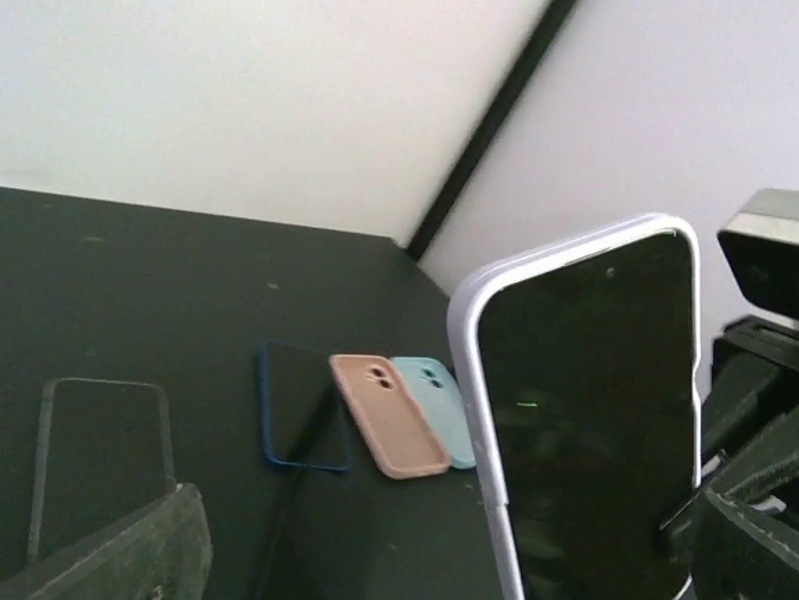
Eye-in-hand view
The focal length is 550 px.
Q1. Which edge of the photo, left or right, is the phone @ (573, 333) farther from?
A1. left

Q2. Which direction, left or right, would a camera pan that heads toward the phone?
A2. right

